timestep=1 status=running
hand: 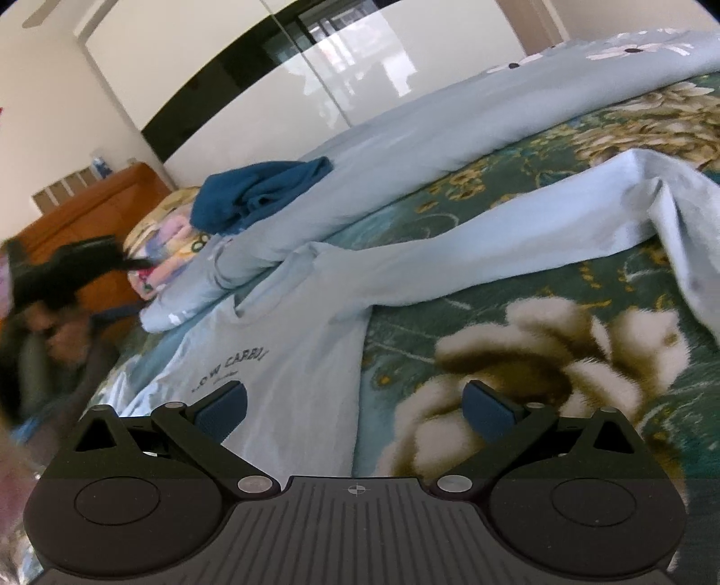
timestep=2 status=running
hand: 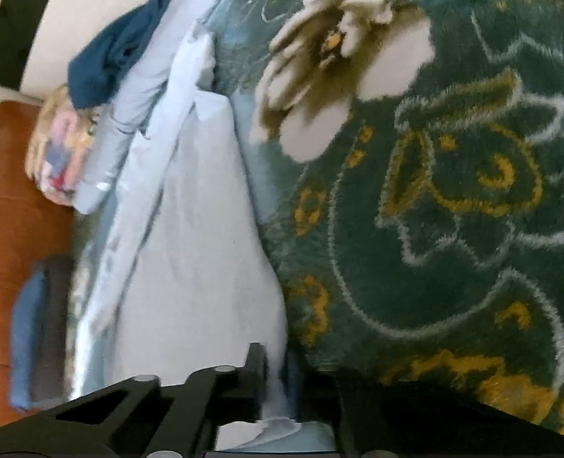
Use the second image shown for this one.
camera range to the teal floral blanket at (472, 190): 0.10 meters
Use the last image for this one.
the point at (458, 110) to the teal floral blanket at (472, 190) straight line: 0.03 meters
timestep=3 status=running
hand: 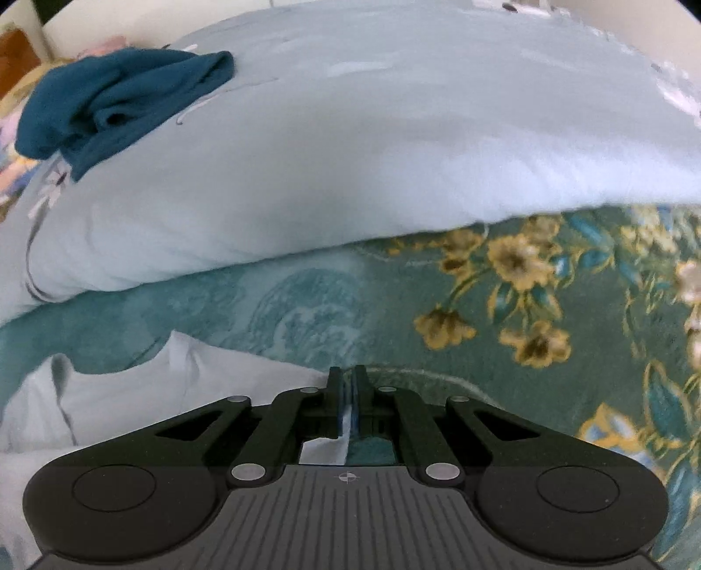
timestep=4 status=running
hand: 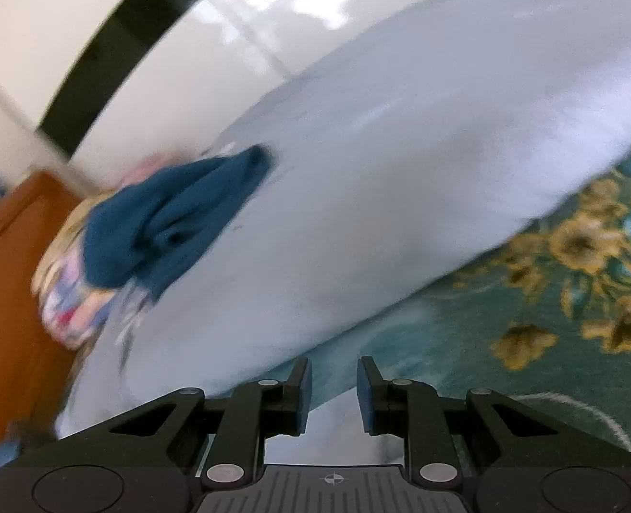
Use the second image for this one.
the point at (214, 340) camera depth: 0.20 meters
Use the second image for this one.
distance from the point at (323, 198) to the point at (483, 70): 0.09 meters
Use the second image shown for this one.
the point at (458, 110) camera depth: 0.11 meters
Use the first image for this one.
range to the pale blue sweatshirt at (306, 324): 0.29 meters
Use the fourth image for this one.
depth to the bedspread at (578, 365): 0.12 meters
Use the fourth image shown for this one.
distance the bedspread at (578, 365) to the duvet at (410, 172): 0.16 meters
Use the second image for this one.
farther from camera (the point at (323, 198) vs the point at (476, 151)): the point at (323, 198)
